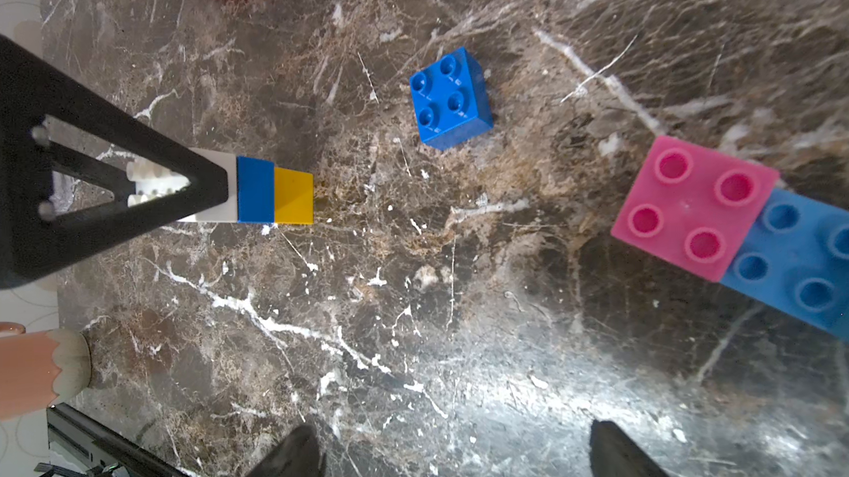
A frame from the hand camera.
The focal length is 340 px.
[request] Facing the lens head-on, would the pink brick seen at (693, 205) be off to your right or left?
[reply] left
[request] If paper is unrolled rightward across the image from beyond both, which of the pink brick seen at (693, 205) or the loose blue brick seen at (452, 98) vanishes under it first?
[reply] the loose blue brick
[request] To crop the pink brick seen at (693, 205) out of the photo while keeping the loose blue brick seen at (452, 98), which edge should you trim from: bottom or top?
[reply] bottom
[request] Which side of the long light-blue brick seen at (833, 270) do I nudge, left or right, so it ends up farther from the middle of the image?
[reply] left
[request] Splitting the image with a vertical line between the long light-blue brick seen at (833, 270) and the loose blue brick seen at (452, 98), is the long light-blue brick seen at (833, 270) in the left or right part?
[reply] right
